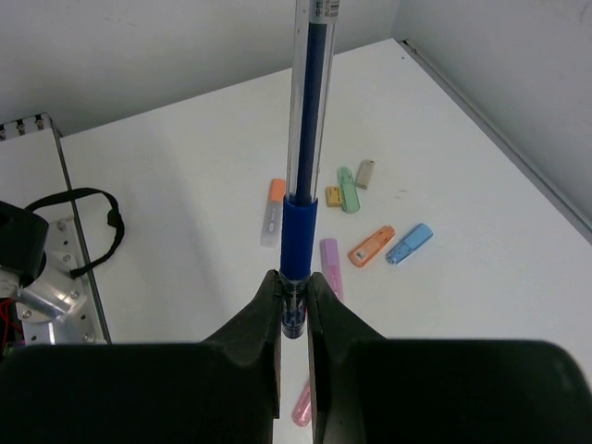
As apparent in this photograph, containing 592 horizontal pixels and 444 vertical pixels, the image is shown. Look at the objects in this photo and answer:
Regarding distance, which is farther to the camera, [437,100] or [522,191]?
[437,100]

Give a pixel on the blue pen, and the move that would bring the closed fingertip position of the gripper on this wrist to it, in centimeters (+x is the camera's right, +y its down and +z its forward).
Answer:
(298, 240), offset (0.1, -1.7, -2.9)

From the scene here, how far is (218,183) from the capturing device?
1.934 ft

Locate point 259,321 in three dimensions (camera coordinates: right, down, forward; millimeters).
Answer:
(-11, 24, 93)

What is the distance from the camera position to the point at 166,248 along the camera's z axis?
20.87 inches

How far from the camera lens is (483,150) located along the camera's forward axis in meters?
0.653

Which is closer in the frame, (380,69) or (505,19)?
(505,19)

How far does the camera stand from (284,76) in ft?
2.361

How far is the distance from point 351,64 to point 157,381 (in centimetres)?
80.4

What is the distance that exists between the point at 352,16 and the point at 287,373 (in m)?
0.759

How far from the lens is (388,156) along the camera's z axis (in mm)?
633

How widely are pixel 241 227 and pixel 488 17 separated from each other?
1.920ft

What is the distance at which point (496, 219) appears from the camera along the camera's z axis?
0.582m

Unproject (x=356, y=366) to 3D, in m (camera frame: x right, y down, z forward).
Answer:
(0.006, 0.016, 0.042)

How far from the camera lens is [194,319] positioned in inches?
19.01

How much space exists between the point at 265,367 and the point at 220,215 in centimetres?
50.8

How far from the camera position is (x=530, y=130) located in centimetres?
66.2

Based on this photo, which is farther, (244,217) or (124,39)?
(124,39)
